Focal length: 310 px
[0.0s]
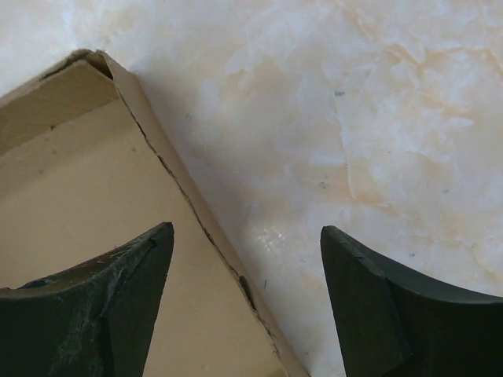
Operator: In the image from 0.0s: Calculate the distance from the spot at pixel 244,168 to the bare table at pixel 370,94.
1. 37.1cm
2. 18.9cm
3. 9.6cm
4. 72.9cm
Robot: 3
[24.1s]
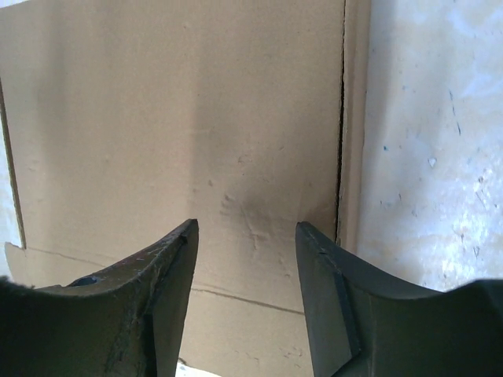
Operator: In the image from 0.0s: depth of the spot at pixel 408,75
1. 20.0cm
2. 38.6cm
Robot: 1
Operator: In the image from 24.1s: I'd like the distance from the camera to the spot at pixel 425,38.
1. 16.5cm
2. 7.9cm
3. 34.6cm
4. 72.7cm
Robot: 1
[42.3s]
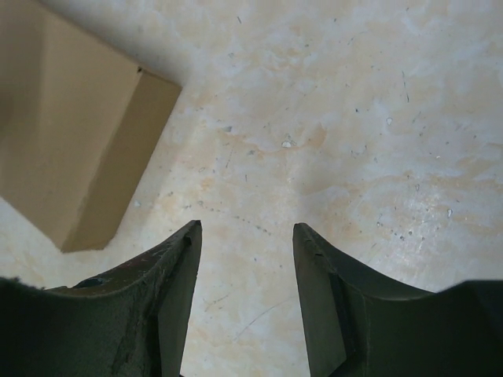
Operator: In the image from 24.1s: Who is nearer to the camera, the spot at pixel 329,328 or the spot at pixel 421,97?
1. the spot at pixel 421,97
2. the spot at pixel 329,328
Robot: 2
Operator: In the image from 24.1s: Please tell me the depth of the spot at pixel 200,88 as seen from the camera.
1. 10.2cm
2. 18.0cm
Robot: 2
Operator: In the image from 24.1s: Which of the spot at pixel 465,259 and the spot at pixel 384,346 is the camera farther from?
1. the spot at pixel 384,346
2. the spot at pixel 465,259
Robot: 2
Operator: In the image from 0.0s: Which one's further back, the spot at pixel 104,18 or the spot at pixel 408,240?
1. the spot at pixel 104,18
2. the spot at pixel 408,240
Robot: 2
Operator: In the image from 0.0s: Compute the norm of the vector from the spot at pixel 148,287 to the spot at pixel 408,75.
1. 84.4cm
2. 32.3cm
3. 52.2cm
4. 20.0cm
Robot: 4
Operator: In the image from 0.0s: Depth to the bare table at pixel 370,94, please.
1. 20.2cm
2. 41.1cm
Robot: 1
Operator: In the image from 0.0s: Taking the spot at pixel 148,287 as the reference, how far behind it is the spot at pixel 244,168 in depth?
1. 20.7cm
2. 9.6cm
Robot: 2
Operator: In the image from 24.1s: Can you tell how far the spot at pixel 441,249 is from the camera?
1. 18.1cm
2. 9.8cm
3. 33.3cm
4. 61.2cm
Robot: 1
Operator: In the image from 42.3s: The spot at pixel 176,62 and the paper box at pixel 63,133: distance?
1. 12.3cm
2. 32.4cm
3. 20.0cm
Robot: 1
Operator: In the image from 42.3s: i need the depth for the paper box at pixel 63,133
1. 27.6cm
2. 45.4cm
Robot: 1
